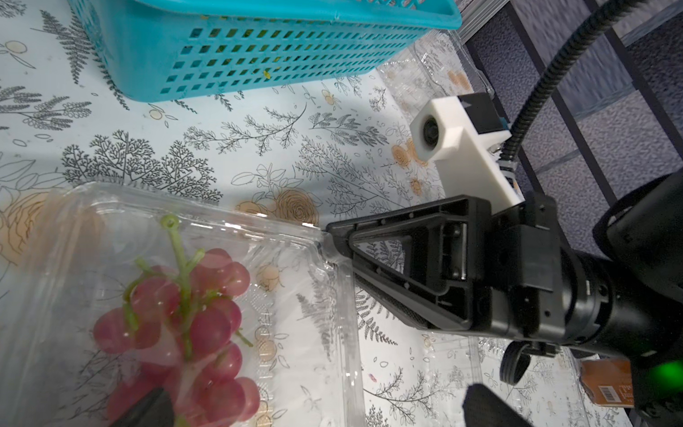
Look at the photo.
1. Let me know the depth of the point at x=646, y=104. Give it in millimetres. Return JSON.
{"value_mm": 512}
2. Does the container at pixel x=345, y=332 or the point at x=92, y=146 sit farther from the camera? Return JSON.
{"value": "container at pixel x=345, y=332"}
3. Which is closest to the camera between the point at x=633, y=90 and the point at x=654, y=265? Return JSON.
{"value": "point at x=654, y=265"}
